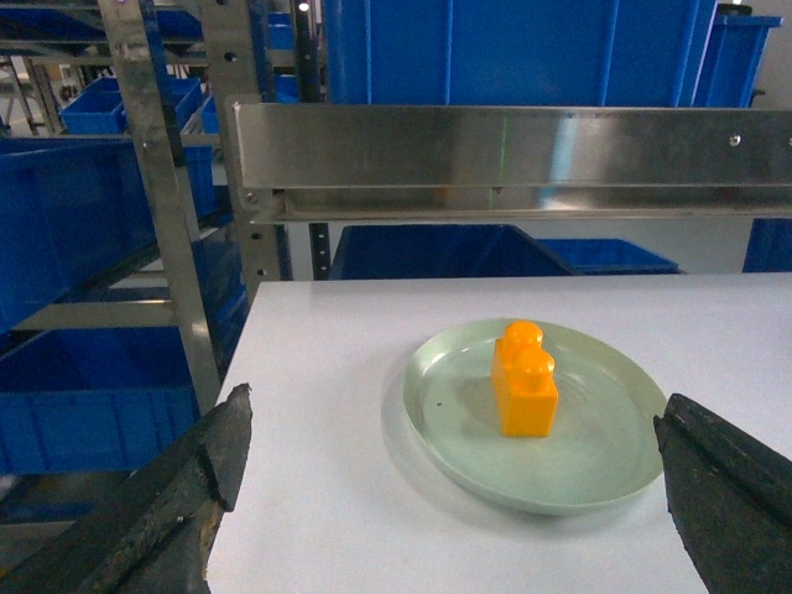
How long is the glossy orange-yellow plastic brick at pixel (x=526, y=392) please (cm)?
7.5
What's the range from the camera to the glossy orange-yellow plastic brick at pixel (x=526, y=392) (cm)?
31.4
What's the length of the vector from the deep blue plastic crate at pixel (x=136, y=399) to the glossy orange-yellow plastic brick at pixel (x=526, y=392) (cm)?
73.4
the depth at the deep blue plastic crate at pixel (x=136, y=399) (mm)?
824
